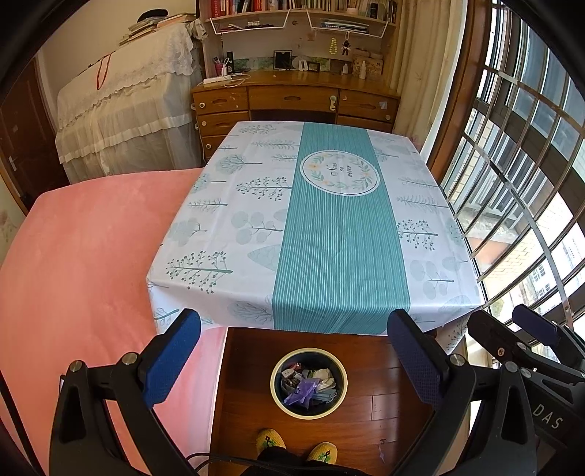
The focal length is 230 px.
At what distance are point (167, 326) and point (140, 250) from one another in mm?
292

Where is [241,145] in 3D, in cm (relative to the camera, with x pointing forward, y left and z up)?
(61.9, 15.2, 30.5)

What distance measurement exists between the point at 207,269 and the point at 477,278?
0.999 meters

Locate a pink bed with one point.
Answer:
(80, 256)

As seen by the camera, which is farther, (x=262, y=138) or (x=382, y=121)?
(x=382, y=121)

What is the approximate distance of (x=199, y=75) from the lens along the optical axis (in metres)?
1.068

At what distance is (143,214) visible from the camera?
0.635 meters

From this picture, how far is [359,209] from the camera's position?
46.0 cm

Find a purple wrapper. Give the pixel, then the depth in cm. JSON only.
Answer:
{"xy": [304, 391], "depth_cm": 63.6}

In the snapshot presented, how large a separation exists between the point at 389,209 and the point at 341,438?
0.888 metres

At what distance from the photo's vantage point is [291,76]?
1.047 meters

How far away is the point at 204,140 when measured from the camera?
1.254 meters

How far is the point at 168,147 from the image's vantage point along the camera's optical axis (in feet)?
3.823

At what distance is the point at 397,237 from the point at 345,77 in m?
1.276

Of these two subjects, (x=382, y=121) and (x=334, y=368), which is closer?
(x=334, y=368)

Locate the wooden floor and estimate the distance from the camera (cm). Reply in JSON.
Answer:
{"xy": [369, 406], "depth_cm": 73.6}

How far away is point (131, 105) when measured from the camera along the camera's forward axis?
91.2cm

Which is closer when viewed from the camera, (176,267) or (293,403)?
(176,267)

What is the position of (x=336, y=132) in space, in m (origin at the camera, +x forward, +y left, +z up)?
(0.682, -0.151, 0.387)

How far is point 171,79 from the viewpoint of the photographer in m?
0.894
